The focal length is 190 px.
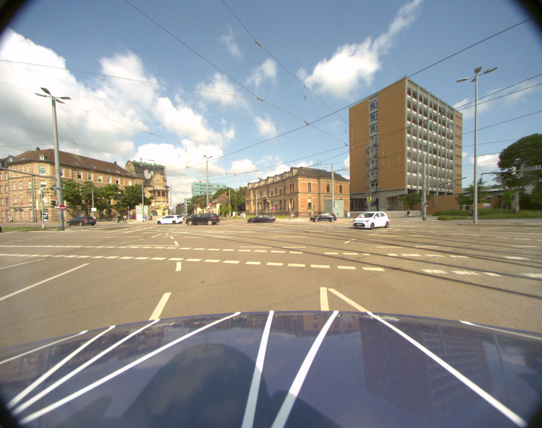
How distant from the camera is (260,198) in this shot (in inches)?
2745

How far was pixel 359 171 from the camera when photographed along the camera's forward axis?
210ft

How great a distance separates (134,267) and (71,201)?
199 feet

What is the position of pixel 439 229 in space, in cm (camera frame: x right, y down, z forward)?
(1319, 109, 1501)

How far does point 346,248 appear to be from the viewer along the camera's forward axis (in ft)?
28.4

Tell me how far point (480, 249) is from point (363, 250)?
185 inches

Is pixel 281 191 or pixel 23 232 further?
pixel 281 191

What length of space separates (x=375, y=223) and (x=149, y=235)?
17.8m

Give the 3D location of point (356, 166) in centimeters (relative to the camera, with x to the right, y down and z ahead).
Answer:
(2872, -1706, 6497)

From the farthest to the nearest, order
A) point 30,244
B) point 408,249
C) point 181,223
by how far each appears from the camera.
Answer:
1. point 181,223
2. point 30,244
3. point 408,249

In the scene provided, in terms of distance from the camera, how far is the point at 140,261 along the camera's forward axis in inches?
269

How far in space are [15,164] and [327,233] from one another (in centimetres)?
7943

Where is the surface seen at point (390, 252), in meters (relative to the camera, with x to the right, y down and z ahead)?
(4.82, 1.47, 7.72)

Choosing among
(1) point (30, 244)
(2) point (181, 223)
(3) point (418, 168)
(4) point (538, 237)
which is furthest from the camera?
(3) point (418, 168)

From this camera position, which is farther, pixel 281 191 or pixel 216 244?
pixel 281 191

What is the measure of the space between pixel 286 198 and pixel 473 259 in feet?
169

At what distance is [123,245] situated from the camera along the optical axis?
10.7 m

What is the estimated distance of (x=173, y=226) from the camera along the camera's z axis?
25027mm

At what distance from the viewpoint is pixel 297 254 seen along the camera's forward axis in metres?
7.63

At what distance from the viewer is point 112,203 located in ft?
205

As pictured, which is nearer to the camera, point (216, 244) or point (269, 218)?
point (216, 244)

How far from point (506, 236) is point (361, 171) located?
186ft

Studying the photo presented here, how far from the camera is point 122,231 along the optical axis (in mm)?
19589
